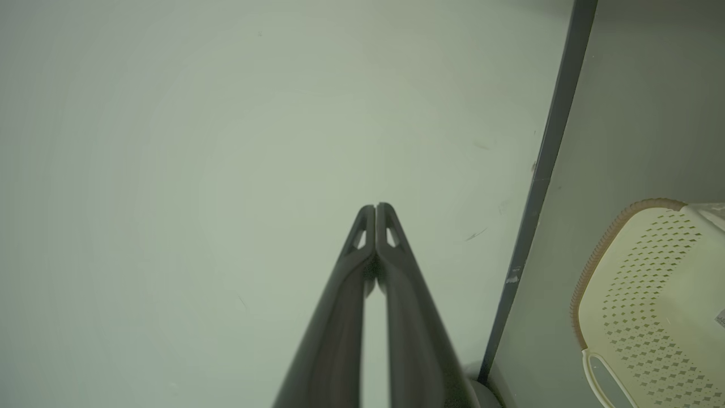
Query: How much distance separates the camera from point (139,365)? Measure in centimeters. Round it.
Result: Looks like 80 cm.
Query: Compared to point (533,74), how much farther from the lens is point (541,311)? Measure in centimeters. Round it.
Result: Depth difference is 21 cm.
Query: Looking at this photo, is point (202,283) or point (273,75) farther from where the picture was taken?
Result: I think point (202,283).
Query: farther from camera: point (237,108) or point (204,339)?
Result: The farther one is point (204,339).
Query: Any idea how far point (202,283) is from point (139,365)? Measure in centimeters. Round it.
Result: About 42 cm, straight-line.
